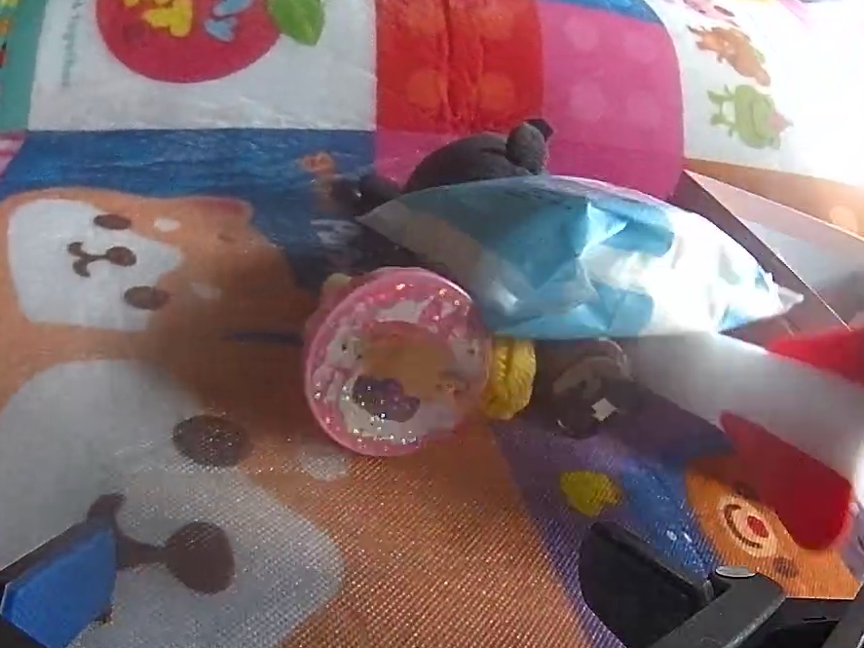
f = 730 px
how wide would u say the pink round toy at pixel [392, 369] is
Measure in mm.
54 mm

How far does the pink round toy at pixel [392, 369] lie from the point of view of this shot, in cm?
20.0 cm

